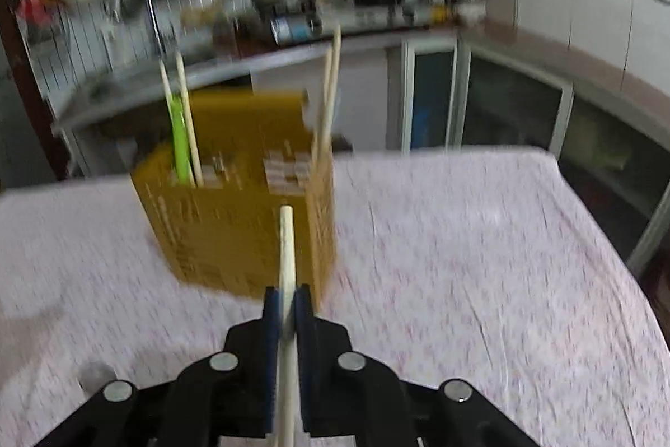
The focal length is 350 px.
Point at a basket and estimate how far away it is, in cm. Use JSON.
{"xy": [216, 232], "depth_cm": 27.0}
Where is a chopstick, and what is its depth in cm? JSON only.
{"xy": [186, 103], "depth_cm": 29.0}
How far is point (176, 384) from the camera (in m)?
0.070
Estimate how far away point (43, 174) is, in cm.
139.9
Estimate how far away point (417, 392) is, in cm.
7.2
